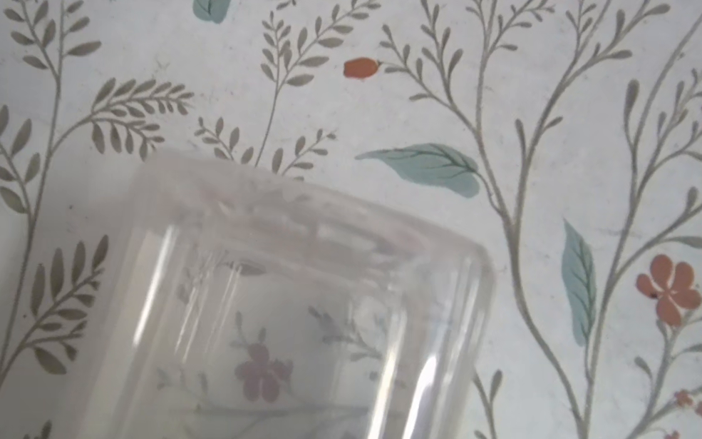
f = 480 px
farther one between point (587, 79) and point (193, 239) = point (587, 79)
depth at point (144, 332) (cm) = 11.7
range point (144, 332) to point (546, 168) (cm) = 11.7
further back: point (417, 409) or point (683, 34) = point (683, 34)
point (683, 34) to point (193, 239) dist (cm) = 14.9
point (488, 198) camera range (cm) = 14.0
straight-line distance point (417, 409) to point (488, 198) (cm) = 5.6
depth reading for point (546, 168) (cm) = 14.5
